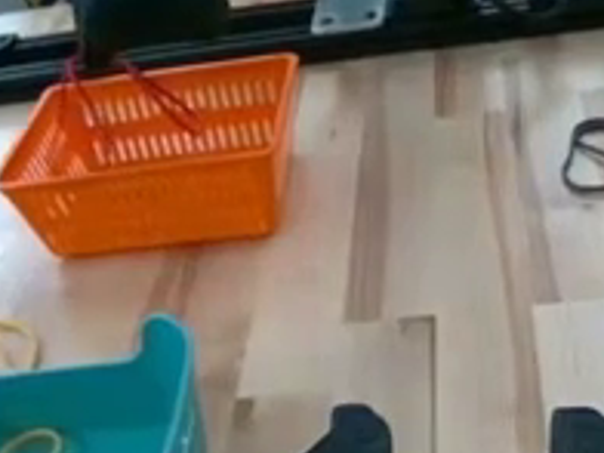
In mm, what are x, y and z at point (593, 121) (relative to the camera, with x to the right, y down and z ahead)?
(167, -60, 563)

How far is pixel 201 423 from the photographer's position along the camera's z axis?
0.39 meters

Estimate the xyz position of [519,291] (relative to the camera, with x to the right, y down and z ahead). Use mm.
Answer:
(101, 30, 455)

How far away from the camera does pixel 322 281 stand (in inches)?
19.30

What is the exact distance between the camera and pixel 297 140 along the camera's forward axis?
0.61 meters

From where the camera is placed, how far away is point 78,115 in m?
0.61

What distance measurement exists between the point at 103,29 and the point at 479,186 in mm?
218

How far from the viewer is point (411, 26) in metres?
0.68

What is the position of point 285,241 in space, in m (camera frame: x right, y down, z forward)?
(-0.008, 0.009, 0.527)

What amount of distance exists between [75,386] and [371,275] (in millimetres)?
151

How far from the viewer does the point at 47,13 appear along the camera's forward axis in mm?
869

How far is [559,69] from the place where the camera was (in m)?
0.62

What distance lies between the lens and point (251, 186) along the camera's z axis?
1.674 feet

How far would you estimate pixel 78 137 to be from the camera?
0.61 m

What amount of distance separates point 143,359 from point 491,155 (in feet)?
0.81
